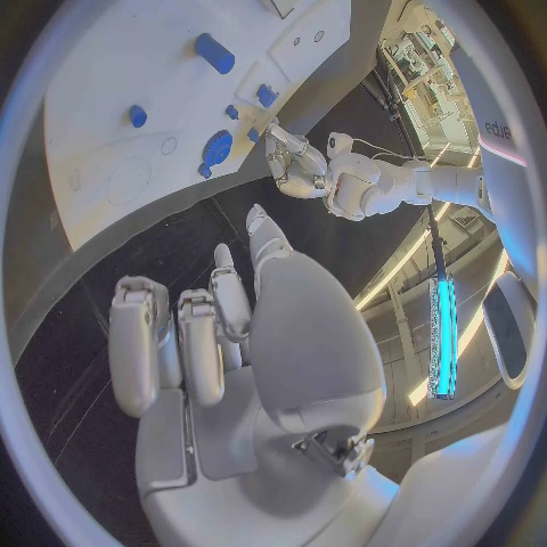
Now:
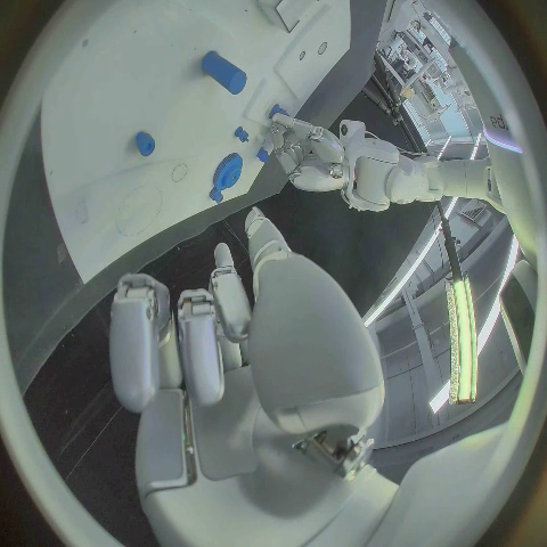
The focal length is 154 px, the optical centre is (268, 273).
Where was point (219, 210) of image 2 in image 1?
[207, 186]
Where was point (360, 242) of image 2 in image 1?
[349, 232]
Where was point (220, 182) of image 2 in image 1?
[209, 158]
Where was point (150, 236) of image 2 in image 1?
[139, 207]
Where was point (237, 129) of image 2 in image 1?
[228, 107]
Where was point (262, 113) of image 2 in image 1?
[254, 93]
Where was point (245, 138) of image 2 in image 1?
[235, 116]
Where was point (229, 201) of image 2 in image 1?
[218, 178]
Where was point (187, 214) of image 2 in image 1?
[175, 188]
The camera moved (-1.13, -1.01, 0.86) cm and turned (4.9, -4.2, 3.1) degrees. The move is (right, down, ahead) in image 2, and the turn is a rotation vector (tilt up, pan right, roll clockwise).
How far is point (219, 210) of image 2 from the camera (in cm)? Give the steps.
Match in image 1: (207, 186)
Lens distortion: too large to triangulate
Depth ≈ 36.0 cm
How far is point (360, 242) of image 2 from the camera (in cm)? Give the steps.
Match in image 1: (349, 232)
Lens distortion: too large to triangulate
Depth ≈ 100.4 cm
